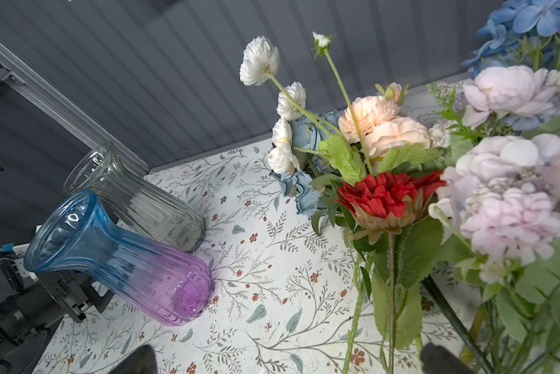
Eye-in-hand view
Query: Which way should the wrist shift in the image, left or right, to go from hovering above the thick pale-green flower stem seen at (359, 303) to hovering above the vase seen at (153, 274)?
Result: left
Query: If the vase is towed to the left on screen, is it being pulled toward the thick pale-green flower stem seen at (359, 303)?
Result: no
